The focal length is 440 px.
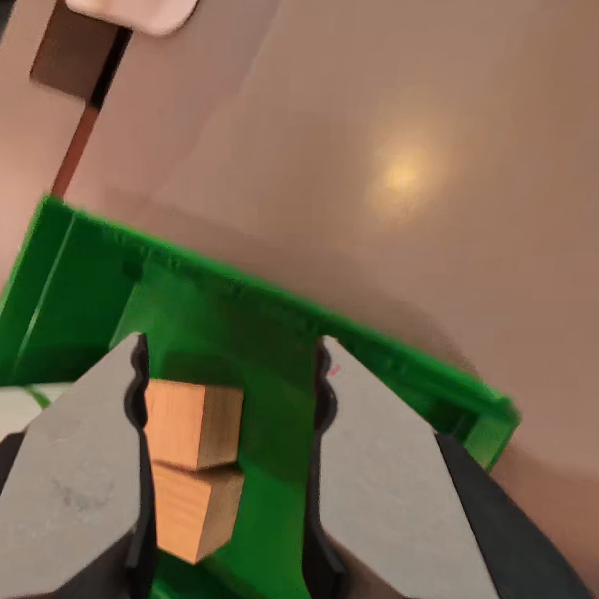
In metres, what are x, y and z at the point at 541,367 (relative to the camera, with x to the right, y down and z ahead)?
(0.130, 0.042, 0.263)

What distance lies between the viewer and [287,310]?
23.4cm

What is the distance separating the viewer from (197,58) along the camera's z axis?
0.386 m

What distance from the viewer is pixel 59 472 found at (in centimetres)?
7.2

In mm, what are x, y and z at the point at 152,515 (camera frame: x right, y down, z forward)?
(-26, 38, 68)

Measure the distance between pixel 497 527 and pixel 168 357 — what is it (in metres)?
0.294

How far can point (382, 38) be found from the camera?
0.337 m

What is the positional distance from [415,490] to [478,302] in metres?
0.220

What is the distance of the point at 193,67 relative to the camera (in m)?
0.385

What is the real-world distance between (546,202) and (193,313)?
23.2cm

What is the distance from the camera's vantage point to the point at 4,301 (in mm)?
265

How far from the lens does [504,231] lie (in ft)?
0.936

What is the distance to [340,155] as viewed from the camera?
328 mm

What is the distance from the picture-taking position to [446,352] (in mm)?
278

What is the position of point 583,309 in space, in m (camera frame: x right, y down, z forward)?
(0.148, 0.011, 0.264)

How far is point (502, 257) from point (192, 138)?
245mm
